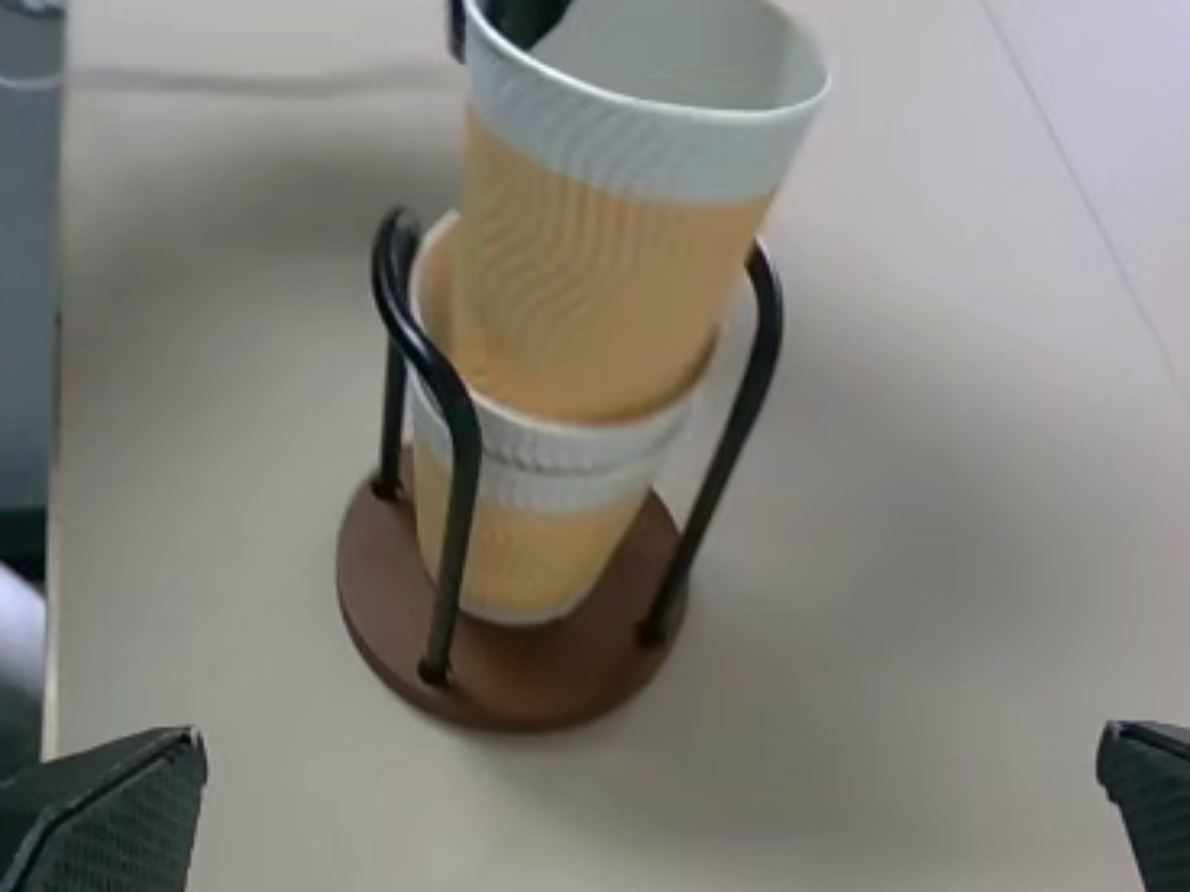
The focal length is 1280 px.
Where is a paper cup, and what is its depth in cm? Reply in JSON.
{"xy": [635, 140], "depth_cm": 22.1}
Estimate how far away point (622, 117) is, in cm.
21.8
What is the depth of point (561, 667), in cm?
36.1
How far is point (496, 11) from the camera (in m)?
0.255
